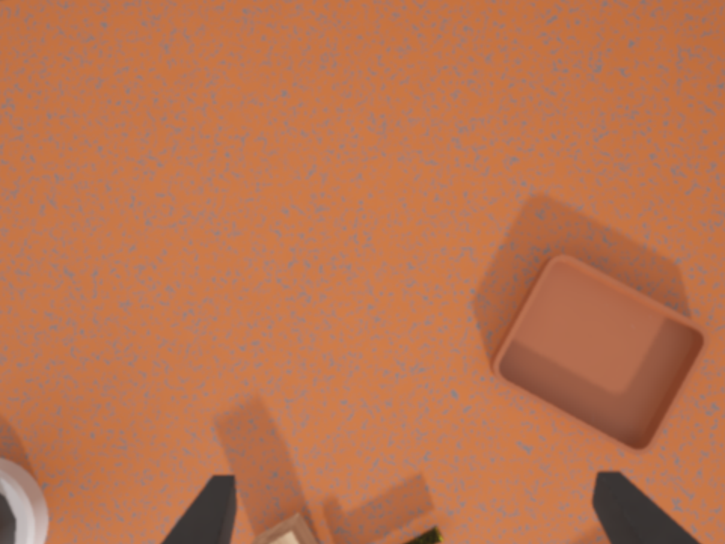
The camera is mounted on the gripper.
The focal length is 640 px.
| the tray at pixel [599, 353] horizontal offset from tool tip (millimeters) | right: 159 |
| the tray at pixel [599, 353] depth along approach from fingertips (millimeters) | 267 |
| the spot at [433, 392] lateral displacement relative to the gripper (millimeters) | right: 47 |
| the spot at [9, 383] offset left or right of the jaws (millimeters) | left: 257 |
